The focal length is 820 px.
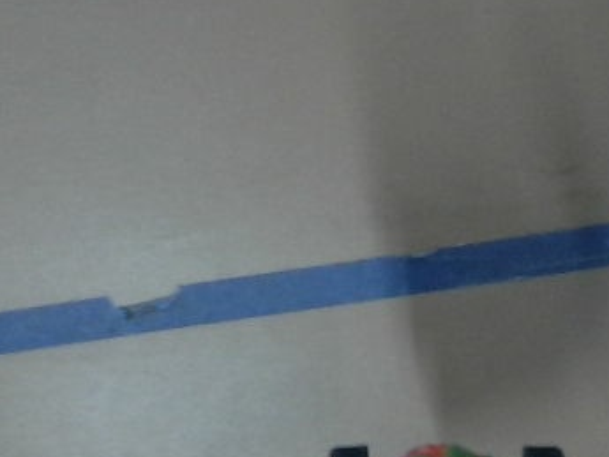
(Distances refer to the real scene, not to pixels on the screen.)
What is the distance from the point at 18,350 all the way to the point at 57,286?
0.018 meters

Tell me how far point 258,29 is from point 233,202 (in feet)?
0.126

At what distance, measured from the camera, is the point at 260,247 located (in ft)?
0.612

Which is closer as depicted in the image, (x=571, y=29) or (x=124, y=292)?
(x=571, y=29)

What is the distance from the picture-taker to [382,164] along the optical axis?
18.0 centimetres

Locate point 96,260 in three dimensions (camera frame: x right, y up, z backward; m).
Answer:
(-0.047, -0.007, -0.191)

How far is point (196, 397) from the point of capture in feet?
0.642

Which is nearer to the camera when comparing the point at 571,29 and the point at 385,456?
the point at 571,29

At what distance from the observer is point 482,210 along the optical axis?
18.0 centimetres

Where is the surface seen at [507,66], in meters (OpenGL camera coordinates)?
(0.044, 0.035, -0.173)

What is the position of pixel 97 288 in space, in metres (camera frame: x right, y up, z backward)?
(-0.047, -0.014, -0.192)

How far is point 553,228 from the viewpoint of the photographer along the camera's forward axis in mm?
180

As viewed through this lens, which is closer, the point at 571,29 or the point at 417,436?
the point at 571,29

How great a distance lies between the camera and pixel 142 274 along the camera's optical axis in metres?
0.190

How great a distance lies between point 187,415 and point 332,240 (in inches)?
2.13

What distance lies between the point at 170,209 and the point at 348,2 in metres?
0.060

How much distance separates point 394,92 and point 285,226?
0.127 feet

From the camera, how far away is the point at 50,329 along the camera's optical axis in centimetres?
19.5

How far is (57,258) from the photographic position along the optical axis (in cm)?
19.1

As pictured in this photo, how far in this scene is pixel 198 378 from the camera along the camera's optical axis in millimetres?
195

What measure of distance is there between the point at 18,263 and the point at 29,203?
14 millimetres
